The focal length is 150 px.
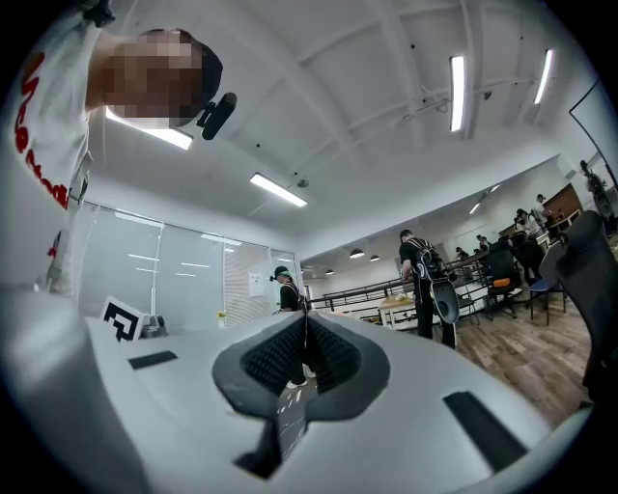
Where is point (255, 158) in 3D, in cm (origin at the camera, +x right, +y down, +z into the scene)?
(-98.7, -156.6, 244.1)

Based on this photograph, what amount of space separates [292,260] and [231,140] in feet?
10.14

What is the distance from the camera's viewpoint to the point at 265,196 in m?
3.39

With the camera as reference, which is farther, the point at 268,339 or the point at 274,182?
the point at 274,182

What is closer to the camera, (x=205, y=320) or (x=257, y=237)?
(x=205, y=320)

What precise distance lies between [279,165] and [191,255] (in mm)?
2418

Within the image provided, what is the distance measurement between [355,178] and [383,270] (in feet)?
10.30

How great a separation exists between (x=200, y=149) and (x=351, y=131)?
2788 mm

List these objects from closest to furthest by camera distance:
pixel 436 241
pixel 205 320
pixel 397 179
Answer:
pixel 205 320, pixel 397 179, pixel 436 241

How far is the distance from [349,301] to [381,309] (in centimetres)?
181.8

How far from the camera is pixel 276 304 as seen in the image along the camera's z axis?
9.847 ft

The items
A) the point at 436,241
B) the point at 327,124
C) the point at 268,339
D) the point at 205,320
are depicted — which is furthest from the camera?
the point at 436,241

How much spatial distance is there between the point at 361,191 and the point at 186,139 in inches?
136.82

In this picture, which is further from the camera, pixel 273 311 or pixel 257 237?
pixel 257 237

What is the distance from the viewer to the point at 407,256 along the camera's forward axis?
1.46m

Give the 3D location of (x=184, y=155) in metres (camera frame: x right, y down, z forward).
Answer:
(-2.202, -1.542, 1.915)

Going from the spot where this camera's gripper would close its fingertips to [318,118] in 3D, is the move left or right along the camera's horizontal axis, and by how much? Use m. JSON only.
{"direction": "right", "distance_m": 0.185}

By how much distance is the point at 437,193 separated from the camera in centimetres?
229.2

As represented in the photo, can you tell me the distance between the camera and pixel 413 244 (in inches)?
58.03

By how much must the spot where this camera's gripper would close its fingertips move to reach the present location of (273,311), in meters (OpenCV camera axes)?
(-0.715, 1.422, 2.762)

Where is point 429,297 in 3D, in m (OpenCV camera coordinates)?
(1.302, 0.602, 1.238)

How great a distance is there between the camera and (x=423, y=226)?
160.79 inches

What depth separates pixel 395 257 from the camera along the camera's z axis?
14.681 feet

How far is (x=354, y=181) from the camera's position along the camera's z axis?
3.48m

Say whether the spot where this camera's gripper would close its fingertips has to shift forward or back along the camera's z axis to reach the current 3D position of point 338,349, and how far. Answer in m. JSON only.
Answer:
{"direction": "back", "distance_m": 0.040}

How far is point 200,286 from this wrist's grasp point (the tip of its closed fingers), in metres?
2.59

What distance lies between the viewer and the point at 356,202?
133.46 inches
